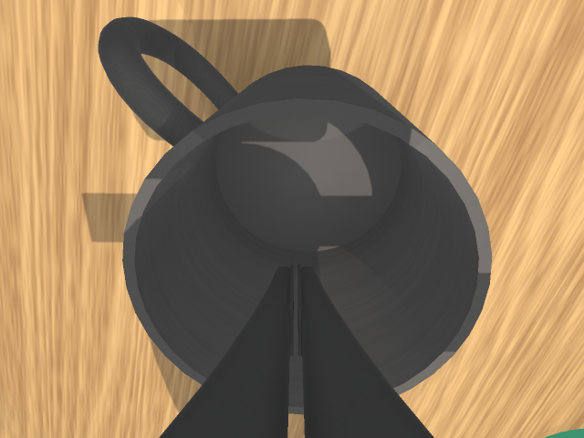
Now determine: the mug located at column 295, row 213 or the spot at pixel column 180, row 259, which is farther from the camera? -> mug located at column 295, row 213
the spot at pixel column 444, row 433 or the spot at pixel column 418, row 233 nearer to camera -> spot at pixel column 418, row 233
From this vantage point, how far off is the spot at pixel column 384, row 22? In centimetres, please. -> 16.3
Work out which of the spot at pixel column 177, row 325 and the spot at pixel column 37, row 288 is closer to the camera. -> spot at pixel column 177, row 325
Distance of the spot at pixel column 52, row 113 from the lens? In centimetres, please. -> 18.5
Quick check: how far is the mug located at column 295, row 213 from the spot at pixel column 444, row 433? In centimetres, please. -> 18.2
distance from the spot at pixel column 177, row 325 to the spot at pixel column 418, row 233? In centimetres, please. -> 8.9
